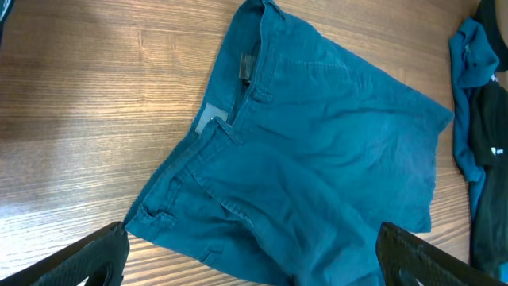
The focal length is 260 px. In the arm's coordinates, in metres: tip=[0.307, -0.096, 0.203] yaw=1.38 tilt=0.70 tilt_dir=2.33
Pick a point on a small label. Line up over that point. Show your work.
Small label: at (212, 112)
Going straight down, the gripper lands at: (169, 190)
Offset right in the image ≈ 0.048 m
Offset up in the image ≈ 0.092 m
Image right, in the arm's axes = (cos(yaw), sin(yaw)) = (cos(1.38), sin(1.38)) = (0.190, 0.982)
Image up, in the arm's axes = (-sin(yaw), cos(yaw)) = (-0.982, 0.190)
Move = offset right × image right + offset up × image up = 0.048 × (0.190, 0.982) + 0.092 × (-0.982, 0.190) = (-0.081, 0.065) m
New position = tip + move = (0.307, -0.096) + (-0.081, 0.065) = (0.226, -0.031) m
Length of the move = √((-0.081)² + 0.065²) = 0.104 m
Lined up before the move (within 0.02 m)? 0.104 ≥ 0.02, so no
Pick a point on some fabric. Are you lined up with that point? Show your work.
Fabric: at (271, 195)
Going straight down, the gripper lands at: (169, 190)
Offset right in the image ≈ 0.129 m
Offset up in the image ≈ -0.012 m
Image right, in the arm's axes = (cos(yaw), sin(yaw)) = (cos(1.38), sin(1.38)) = (0.190, 0.982)
Image up, in the arm's axes = (-sin(yaw), cos(yaw)) = (-0.982, 0.190)
Move = offset right × image right + offset up × image up = 0.129 × (0.190, 0.982) + (-0.012) × (-0.982, 0.190) = (0.036, 0.124) m
New position = tip + move = (0.307, -0.096) + (0.036, 0.124) = (0.343, 0.028) m
Length of the move = √(0.036² + 0.124²) = 0.129 m
Lined up (within 0.02 m)? 0.129 ≥ 0.02, so no
